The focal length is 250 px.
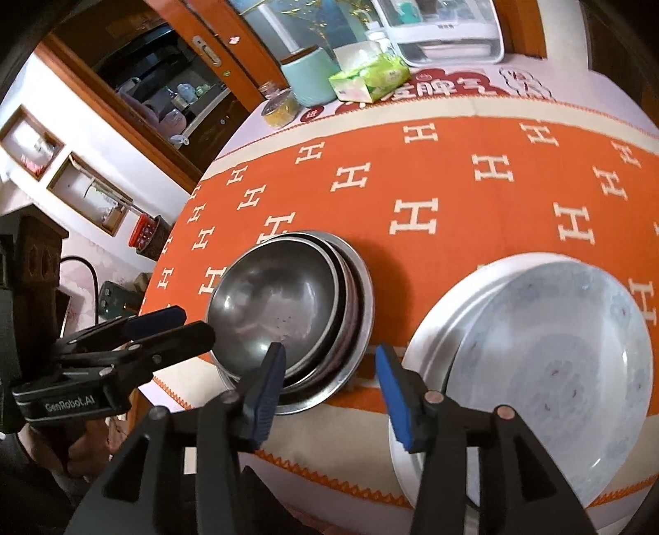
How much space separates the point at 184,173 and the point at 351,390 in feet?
4.513

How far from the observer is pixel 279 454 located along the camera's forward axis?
0.189 meters

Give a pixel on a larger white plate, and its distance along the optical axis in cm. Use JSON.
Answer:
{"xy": [437, 321], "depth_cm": 16.6}

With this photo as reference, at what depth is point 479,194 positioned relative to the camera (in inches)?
8.29

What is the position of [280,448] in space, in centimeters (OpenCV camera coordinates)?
(-4.7, 15.2, 19.1)

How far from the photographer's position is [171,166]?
1018mm

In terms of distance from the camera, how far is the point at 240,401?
77 mm

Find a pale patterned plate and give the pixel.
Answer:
(552,358)

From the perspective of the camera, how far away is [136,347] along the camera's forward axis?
0.317 feet

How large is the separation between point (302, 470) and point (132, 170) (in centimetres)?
173.5

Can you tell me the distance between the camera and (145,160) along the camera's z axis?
1.014m

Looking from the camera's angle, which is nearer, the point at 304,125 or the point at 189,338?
the point at 189,338

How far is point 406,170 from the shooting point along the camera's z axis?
0.264 meters

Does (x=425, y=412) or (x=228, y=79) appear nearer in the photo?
(x=425, y=412)

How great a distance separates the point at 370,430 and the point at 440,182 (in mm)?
247

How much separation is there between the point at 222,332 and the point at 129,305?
141.7 centimetres

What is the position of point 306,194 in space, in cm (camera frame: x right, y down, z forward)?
(-3.3, -11.8, 31.9)

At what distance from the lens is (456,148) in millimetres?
246

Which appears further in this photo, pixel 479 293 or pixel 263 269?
pixel 263 269
